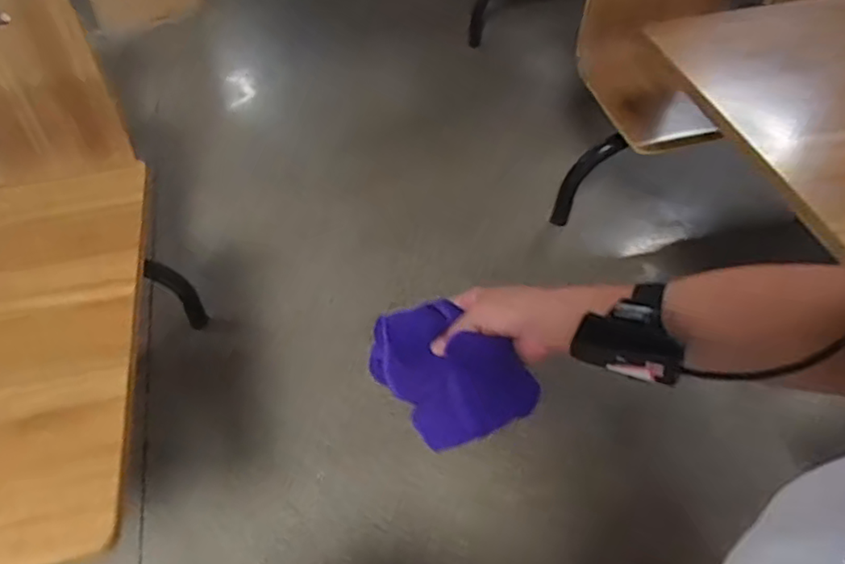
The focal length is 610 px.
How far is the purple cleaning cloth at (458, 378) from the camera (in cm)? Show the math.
Endpoints: (398, 310), (496, 431)
Physical size: about 14.1 cm
Size in pixels = sqrt((496 - 398)^2 + (431 - 310)^2) = 156 px
Distance = focal length * physical size / size in pixels = 610 * 14.1 / 156 = 55.1 cm
